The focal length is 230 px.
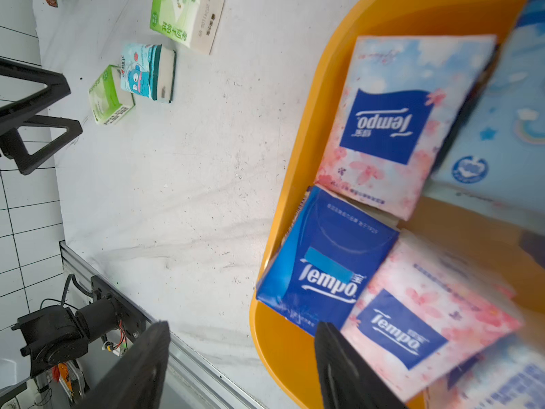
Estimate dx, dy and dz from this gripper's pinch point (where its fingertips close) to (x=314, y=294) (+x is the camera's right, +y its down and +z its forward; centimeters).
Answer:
(3.5, -0.2, 4.3)

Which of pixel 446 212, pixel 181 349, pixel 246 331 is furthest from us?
pixel 181 349

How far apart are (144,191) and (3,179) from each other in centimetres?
41.6

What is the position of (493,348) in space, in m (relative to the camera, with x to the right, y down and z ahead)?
(0.103, 0.064, 0.124)

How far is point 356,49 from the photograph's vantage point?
0.122 m

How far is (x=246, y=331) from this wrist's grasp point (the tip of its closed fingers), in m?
0.193

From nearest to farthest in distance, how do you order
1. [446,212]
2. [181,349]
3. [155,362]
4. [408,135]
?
[155,362]
[408,135]
[446,212]
[181,349]

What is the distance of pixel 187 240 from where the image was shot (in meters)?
0.292

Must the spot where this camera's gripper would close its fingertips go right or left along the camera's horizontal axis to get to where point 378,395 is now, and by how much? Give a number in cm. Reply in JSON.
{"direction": "right", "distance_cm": 4.0}

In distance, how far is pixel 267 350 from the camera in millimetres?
179

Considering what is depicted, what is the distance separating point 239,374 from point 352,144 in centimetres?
28.7

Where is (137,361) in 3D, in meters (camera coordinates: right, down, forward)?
(-0.043, 0.046, 0.067)

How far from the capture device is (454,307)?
4.70 inches

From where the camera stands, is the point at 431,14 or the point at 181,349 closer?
the point at 431,14

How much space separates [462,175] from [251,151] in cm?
15.8

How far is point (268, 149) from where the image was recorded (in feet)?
0.710

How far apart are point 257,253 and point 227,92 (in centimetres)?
15.6

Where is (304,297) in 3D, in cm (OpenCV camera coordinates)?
(1.7, 5.1, 13.8)

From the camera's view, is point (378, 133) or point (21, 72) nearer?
point (378, 133)

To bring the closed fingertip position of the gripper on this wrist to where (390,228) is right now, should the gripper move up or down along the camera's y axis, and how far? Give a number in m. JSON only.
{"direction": "up", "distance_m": 0.038}

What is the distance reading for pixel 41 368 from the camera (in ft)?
0.971

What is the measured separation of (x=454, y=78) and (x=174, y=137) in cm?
26.2

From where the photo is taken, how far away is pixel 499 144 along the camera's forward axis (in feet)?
0.344

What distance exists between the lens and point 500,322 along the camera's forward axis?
0.114m

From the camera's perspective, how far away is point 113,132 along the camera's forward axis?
34.2cm

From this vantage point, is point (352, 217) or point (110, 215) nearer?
point (352, 217)

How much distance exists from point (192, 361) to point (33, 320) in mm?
244
